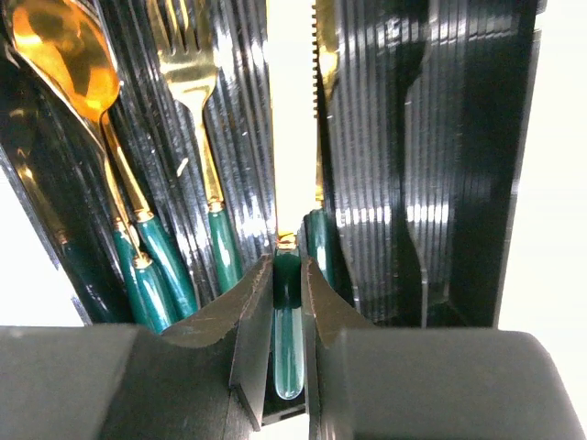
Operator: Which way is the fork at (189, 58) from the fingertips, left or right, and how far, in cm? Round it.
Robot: From here, 5 cm left.
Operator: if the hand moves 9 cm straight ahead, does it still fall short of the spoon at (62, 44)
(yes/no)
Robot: No
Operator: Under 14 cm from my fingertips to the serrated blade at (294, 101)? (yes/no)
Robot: Yes
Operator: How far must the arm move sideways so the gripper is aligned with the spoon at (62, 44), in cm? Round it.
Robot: I'd say 8 cm left.
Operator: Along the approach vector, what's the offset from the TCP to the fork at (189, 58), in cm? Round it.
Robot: 8 cm in the pointing direction.
